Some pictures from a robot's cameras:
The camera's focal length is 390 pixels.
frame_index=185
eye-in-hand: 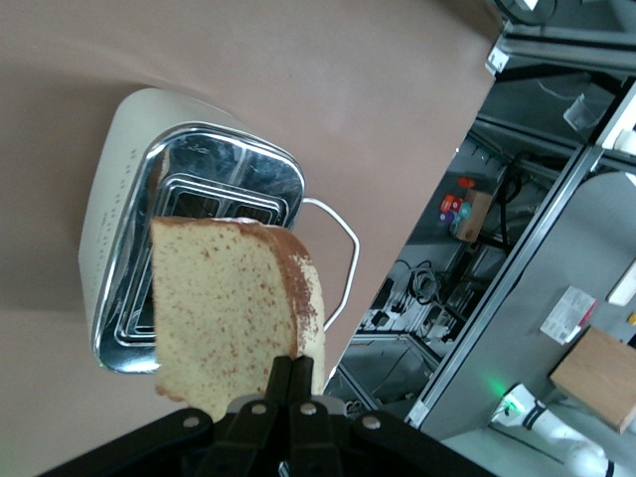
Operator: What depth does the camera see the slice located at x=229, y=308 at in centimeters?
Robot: Along the camera's viewing axis, the slice located at x=229, y=308 is 18.2 cm out.
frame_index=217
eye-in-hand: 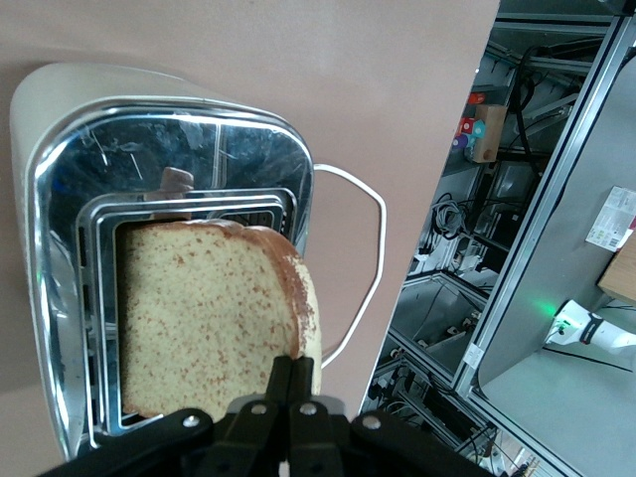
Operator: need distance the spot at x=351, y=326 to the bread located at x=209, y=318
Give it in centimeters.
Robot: Measured point to point, the spot at x=351, y=326 and the bread located at x=209, y=318 are 51.1 cm apart.
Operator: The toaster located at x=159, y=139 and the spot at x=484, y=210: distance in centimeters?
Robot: Going straight from the toaster located at x=159, y=139 to the spot at x=484, y=210 covers 212.6 cm.
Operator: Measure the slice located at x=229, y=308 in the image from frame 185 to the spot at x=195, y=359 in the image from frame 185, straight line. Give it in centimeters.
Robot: The direct distance between the slice located at x=229, y=308 in the image from frame 185 and the spot at x=195, y=359 in the image from frame 185 works out to 4.0 cm.
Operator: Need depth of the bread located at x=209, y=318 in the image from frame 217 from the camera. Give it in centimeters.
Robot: By my estimate, the bread located at x=209, y=318 in the image from frame 217 is 18.4 cm from the camera.
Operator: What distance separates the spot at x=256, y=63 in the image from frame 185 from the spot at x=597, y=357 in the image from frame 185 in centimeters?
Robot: The straight-line distance between the spot at x=256, y=63 in the image from frame 185 and the spot at x=597, y=357 in the image from frame 185 is 205.8 cm.
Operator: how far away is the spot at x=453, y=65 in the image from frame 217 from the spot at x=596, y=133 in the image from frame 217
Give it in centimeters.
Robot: The straight-line distance between the spot at x=596, y=133 in the image from frame 217 and the spot at x=453, y=65 in the image from frame 217 is 69.3 cm.
